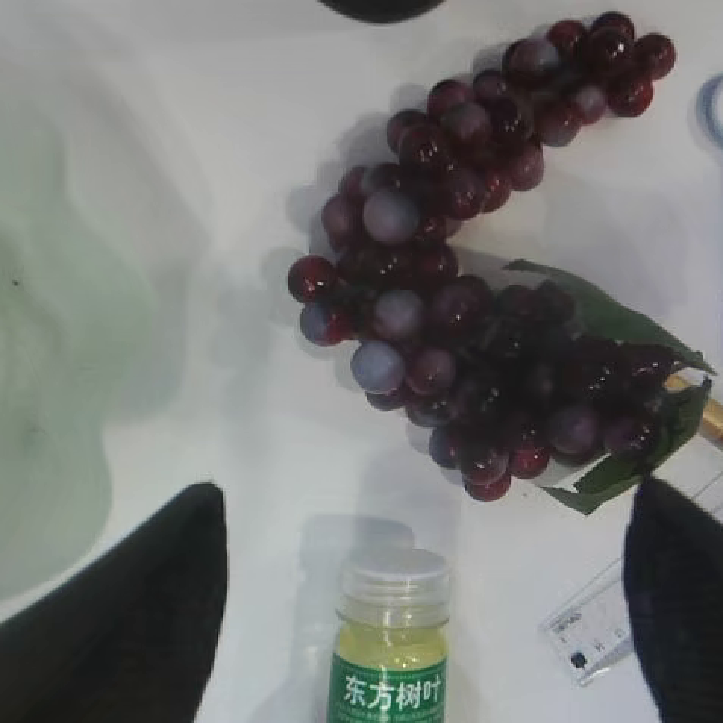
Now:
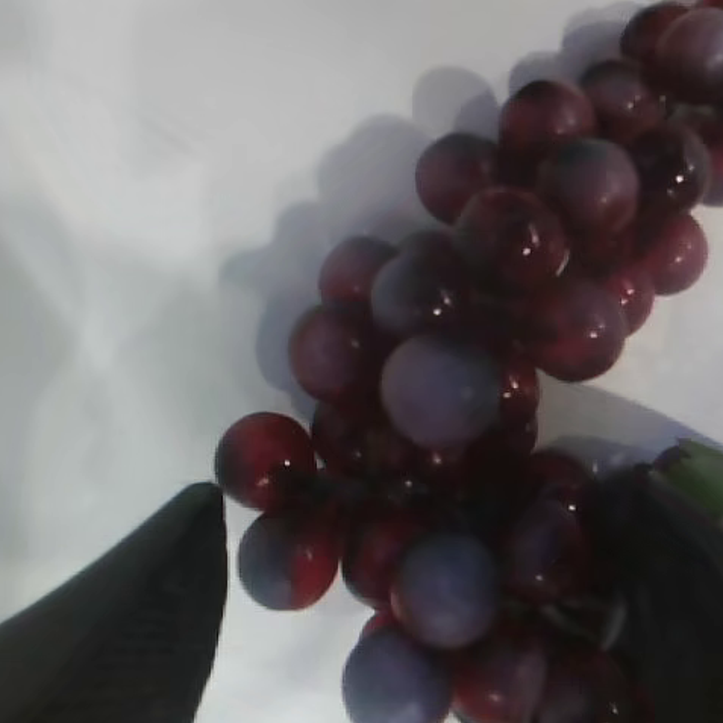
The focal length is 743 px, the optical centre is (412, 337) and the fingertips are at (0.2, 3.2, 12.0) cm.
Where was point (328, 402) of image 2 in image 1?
[344, 245]
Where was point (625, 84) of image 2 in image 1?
[496, 81]
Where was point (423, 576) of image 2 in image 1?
[385, 303]
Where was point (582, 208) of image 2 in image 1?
[460, 135]
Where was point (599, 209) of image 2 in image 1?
[469, 135]
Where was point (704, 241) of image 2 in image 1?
[541, 161]
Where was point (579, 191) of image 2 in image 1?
[458, 127]
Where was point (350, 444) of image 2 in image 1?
[354, 263]
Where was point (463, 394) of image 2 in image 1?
[399, 215]
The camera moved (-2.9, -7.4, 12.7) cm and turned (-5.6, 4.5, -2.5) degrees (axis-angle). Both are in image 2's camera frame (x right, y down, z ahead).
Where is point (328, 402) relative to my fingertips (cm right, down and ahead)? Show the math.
In image 1: (344, 245)
Lens distortion: small
With the camera's turn undone = (344, 245) rotated by (5.6, -4.5, 2.5) degrees = (289, 164)
Parallax in y = 164 − 402 = -238 px
Pixels from centre = 164 − 337 = -173 px
Depth = (focal length × move down − pixels from centre × move ahead) / parallax = (743 × (-7.4) − (-173) × 12.7) / (-238) = (-5498.2 − (-2197.1)) / (-238) = -3301.1 / (-238) = 13.9 cm
Right of the camera = (x − centre x) × depth / focal length = (328 − 412) × 13.9 / 743 = -1.6 cm
Down from the camera = (y − centre y) × depth / focal length = (402 − 337) × 13.9 / 743 = 1.2 cm
From the fingertips = (right, down, depth) − fingertips = (-1.6, 1.2, 13.9) − (0.2, 3.2, 12.0) = (-1.8, -2.0, 1.9) cm
Is that point where the fingertips would close? no
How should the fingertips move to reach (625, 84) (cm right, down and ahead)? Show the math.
In image 1: (496, 81)
Lens distortion: small
With the camera's turn undone = (496, 81) rotated by (5.6, -4.5, 2.5) degrees = (452, 1)
Parallax in x = 452 − 625 = -173 px
Pixels from centre = 452 − 412 = 40 px
Depth = (focal length × move right − pixels from centre × move ahead) / parallax = (743 × (-2.9) − 40 × 12.7) / (-173) = (-2154.7 − 508) / (-173) = -2662.7 / (-173) = 15.4 cm
Right of the camera = (x − centre x) × depth / focal length = (625 − 412) × 15.4 / 743 = 4.4 cm
Down from the camera = (y − centre y) × depth / focal length = (84 − 337) × 15.4 / 743 = -5.2 cm
From the fingertips = (right, down, depth) − fingertips = (4.4, -5.2, 15.4) − (0.2, 3.2, 12.0) = (4.2, -8.4, 3.4) cm
Is that point where the fingertips would close? no
